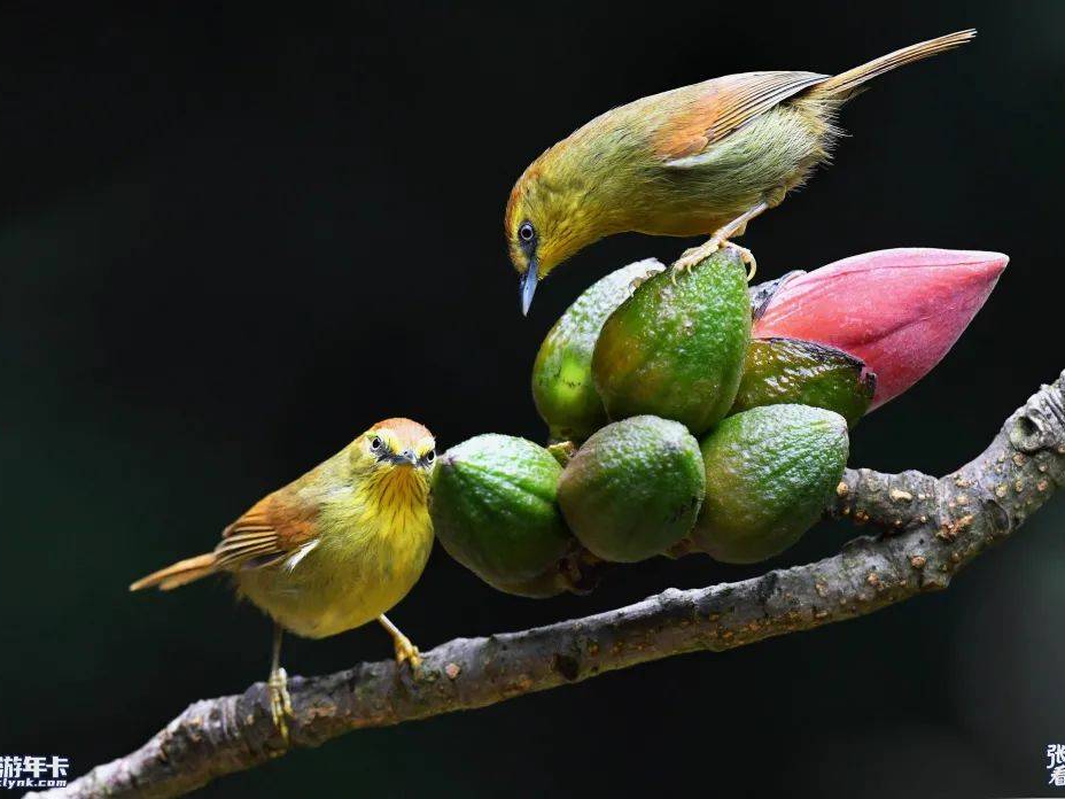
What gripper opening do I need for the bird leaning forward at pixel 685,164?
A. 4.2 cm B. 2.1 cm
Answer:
A
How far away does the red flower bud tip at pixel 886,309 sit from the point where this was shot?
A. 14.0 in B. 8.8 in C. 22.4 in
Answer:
A
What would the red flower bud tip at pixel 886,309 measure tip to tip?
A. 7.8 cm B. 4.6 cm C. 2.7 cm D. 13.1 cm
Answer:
B
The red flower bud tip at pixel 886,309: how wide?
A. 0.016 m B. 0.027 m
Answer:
B
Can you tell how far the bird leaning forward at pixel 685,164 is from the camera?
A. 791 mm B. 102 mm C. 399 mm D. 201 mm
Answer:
C
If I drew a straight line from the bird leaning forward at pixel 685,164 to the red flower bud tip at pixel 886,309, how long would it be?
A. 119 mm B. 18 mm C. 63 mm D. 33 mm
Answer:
C
